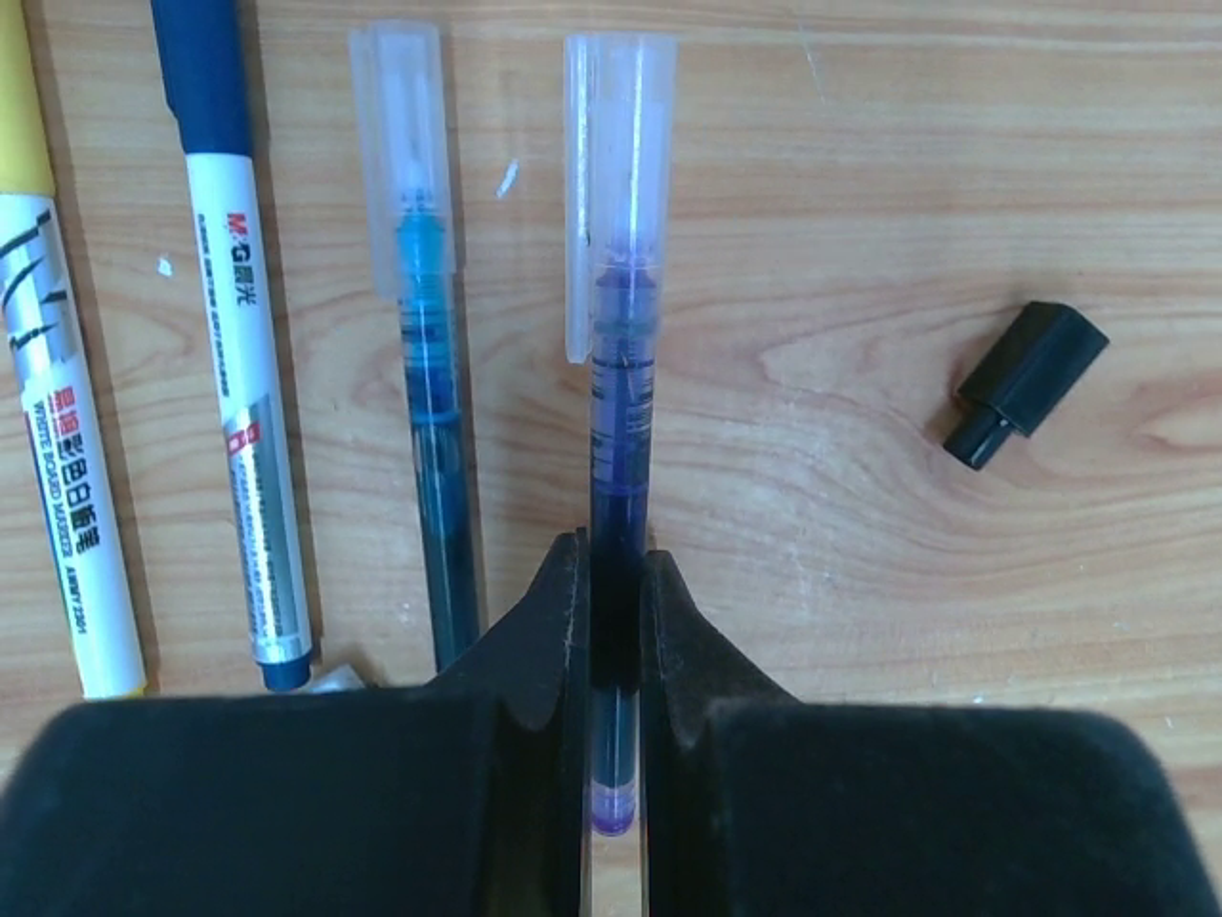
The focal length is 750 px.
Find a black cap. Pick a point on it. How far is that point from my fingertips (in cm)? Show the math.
Where the fingertips would meet: pixel (619, 558), depth ≈ 14.9 cm
Black cap: pixel (1051, 344), depth ≈ 13.7 cm
Forward = object depth - fingertip depth = 13.7 - 14.9 = -1.2 cm
Right of the fingertips ≈ 8.0 cm
Down from the fingertips ≈ -4.1 cm
Distance = √(forward² + right² + down²) = √((-1.2)² + 8.0² + (-4.1)²) = 9.1 cm
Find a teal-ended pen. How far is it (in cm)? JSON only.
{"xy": [396, 56], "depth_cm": 12.1}
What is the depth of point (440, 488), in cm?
14.0
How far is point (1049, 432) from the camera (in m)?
0.153
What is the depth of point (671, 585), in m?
0.116
